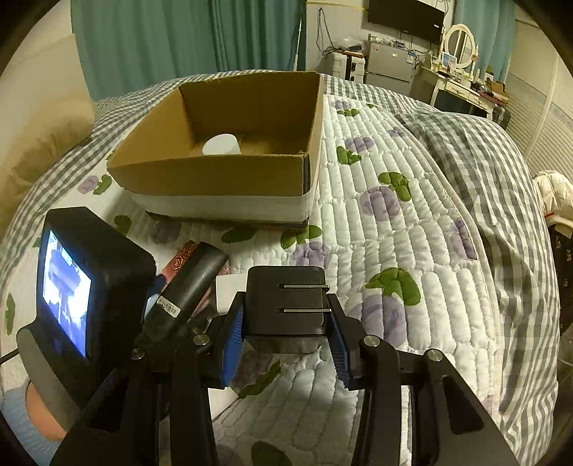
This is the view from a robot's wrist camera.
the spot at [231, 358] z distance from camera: 70 mm
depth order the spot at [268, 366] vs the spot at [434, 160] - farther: The spot at [434, 160]
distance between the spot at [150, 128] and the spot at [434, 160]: 361 mm
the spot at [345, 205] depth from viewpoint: 245 mm
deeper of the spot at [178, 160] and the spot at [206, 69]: The spot at [206, 69]
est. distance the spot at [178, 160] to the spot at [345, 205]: 181 mm
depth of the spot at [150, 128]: 222 mm
